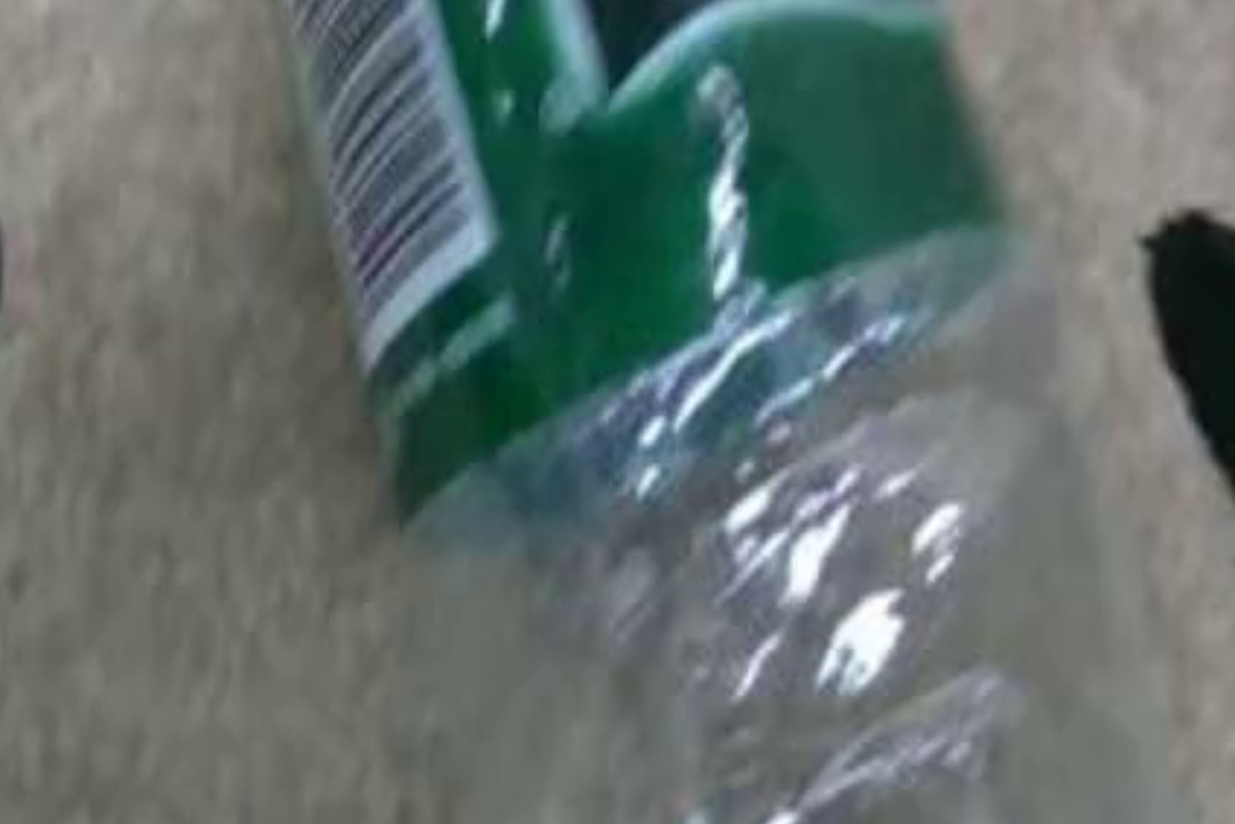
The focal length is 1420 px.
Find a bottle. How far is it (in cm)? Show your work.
Position in the image: (784, 694)
Edges: (346, 290), (973, 130)
Span in the image = sqrt((973 - 346)^2 + (290 - 130)^2) = 647 px
Actual span: about 5.1 cm
Depth = focal length * actual span / span in the image = 1420 * 5.1 / 647 = 11.2 cm
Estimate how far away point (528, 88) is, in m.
0.106
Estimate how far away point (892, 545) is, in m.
0.104
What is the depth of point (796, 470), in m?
0.103
